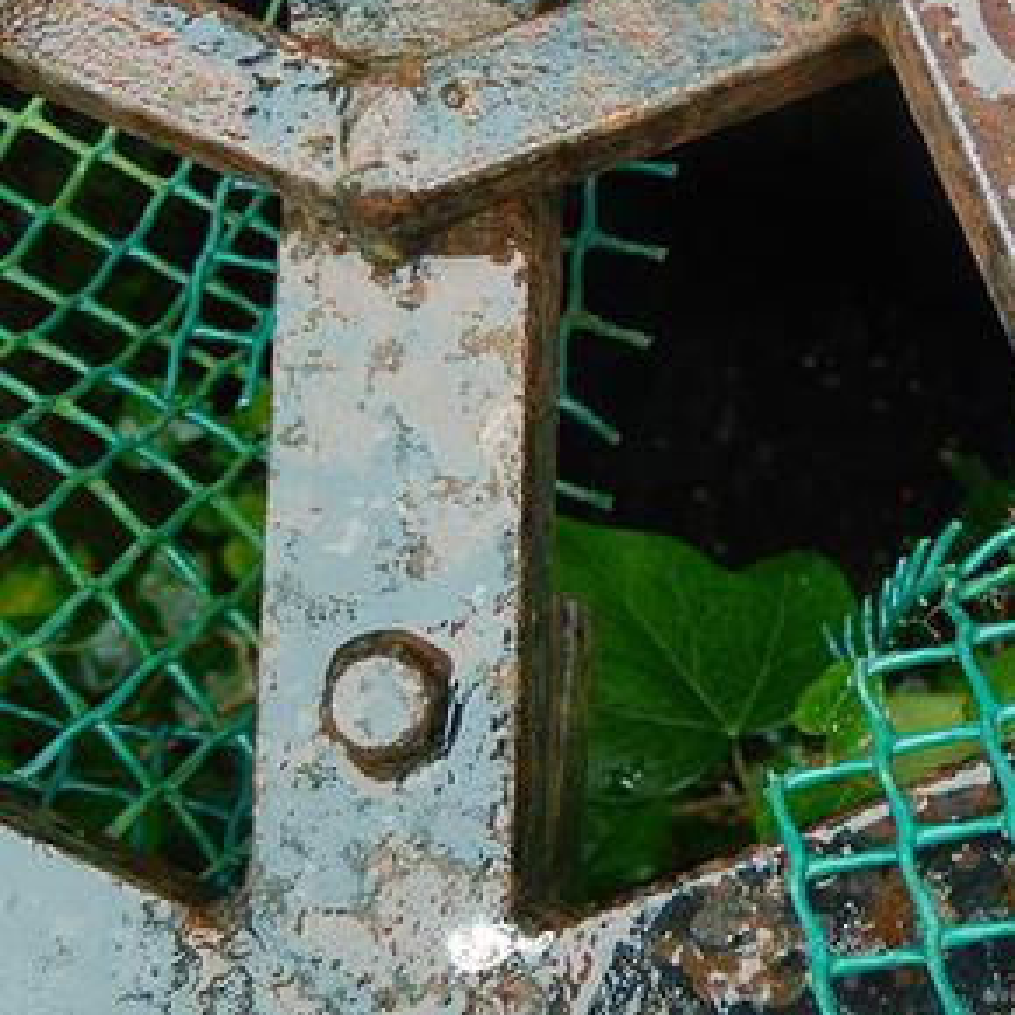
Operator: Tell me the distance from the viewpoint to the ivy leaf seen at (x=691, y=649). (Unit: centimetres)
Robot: 59.7 cm.
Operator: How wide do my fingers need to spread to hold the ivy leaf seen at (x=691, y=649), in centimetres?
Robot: Close to 5.2 cm.
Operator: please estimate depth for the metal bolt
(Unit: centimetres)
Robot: Estimated at 45.6 cm.
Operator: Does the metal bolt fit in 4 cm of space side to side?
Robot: yes
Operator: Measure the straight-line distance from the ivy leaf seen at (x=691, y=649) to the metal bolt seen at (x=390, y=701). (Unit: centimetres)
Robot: Roughly 14.6 cm.
